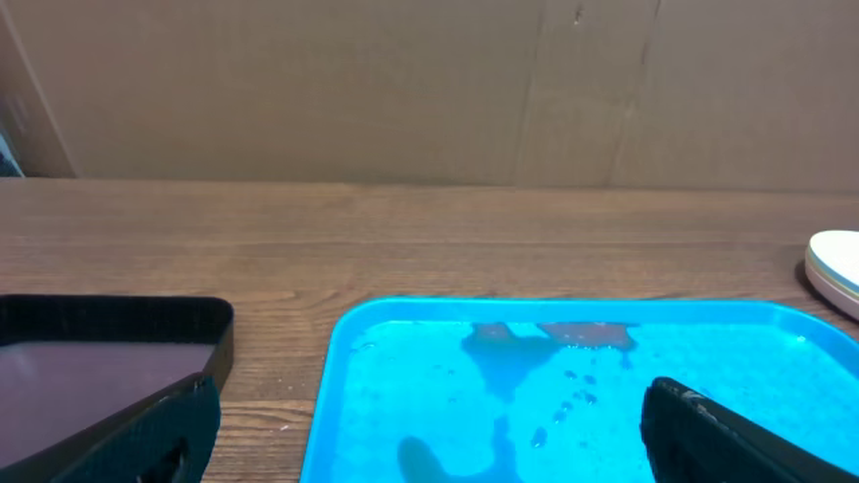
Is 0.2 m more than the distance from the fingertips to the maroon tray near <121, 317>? no
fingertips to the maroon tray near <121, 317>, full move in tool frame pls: left: 0.224 m; down: 0.115 m; forward: 0.187 m
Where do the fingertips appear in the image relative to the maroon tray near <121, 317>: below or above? below
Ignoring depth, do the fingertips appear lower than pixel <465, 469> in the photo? no
